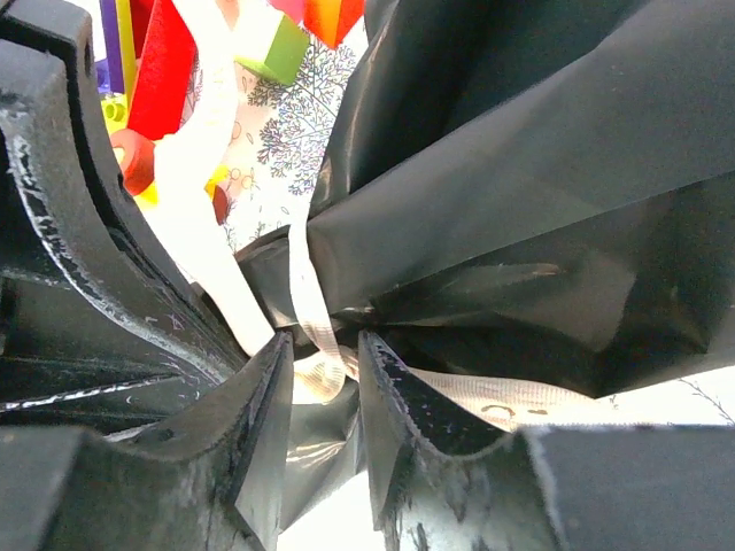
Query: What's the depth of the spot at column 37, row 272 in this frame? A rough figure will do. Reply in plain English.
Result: In camera coordinates, the spot at column 37, row 272 has a depth of 9 centimetres.
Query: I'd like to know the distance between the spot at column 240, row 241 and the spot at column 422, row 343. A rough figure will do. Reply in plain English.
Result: The straight-line distance between the spot at column 240, row 241 and the spot at column 422, row 343 is 13 centimetres.
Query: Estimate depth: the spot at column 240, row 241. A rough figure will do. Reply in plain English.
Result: From where the picture was taken, the spot at column 240, row 241 is about 24 centimetres away.
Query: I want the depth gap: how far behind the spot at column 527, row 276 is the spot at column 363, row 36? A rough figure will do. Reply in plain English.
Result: Along the depth axis, the spot at column 363, row 36 lies beyond the spot at column 527, row 276 by 9 centimetres.
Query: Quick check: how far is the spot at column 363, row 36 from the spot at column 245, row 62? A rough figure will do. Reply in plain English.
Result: A string stretched from the spot at column 363, row 36 to the spot at column 245, row 62 would measure 6 centimetres.
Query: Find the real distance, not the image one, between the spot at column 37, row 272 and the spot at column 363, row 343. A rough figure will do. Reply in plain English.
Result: Measured in 3D, the distance from the spot at column 37, row 272 to the spot at column 363, row 343 is 8 centimetres.
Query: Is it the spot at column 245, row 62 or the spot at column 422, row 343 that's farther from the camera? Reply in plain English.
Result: Given the spot at column 245, row 62 and the spot at column 422, row 343, the farther one from the lens is the spot at column 245, row 62.
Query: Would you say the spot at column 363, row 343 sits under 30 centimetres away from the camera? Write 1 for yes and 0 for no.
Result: 1
